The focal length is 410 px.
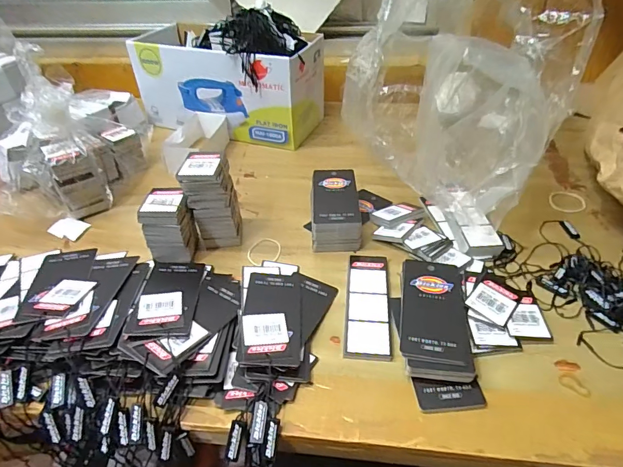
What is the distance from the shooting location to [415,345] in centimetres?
32.4

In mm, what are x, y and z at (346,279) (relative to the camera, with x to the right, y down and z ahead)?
(34, 45, 404)

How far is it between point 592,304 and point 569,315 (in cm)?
2.3

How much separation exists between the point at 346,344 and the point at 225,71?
16.72 inches

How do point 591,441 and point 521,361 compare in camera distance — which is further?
point 521,361

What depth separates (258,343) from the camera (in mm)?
328

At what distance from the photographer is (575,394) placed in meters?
0.310

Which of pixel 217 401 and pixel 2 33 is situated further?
pixel 2 33

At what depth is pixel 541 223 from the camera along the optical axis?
1.535 feet

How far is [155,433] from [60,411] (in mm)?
74

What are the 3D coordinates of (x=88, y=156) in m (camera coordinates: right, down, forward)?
(-0.258, -0.089, 0.479)

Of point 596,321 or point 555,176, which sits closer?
point 596,321

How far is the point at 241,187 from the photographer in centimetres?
55.3

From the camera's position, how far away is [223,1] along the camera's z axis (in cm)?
75.2

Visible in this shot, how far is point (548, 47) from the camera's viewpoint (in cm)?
38.9

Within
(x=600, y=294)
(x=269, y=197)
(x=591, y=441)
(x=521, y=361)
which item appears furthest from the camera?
(x=269, y=197)

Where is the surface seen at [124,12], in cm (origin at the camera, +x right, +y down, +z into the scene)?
(-35.9, -42.4, 79.3)

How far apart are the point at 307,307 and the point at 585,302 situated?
25.0 centimetres

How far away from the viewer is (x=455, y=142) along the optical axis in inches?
21.49

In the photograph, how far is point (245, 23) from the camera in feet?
1.806

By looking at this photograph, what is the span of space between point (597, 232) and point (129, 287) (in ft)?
1.593

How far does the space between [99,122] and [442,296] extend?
0.494 m

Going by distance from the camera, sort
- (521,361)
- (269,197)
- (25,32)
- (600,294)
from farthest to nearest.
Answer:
1. (25,32)
2. (269,197)
3. (600,294)
4. (521,361)
